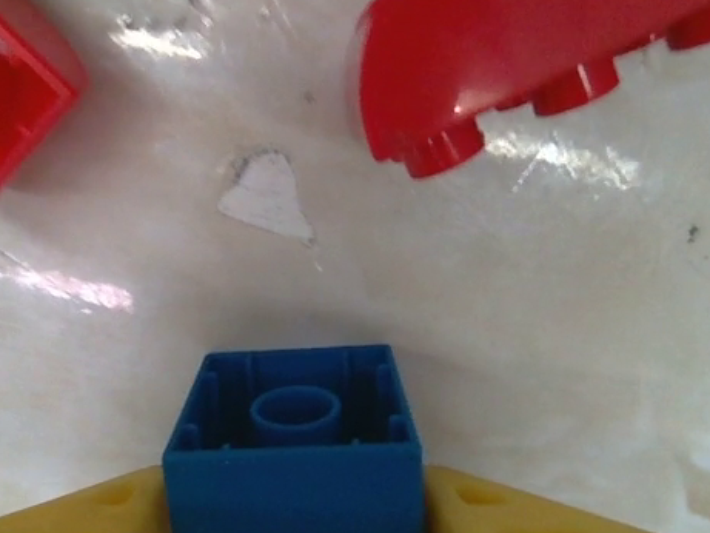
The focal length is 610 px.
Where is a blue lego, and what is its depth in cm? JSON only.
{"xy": [294, 453], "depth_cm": 7.7}
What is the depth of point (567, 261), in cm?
9.6
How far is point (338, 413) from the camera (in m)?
0.087
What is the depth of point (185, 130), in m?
0.093
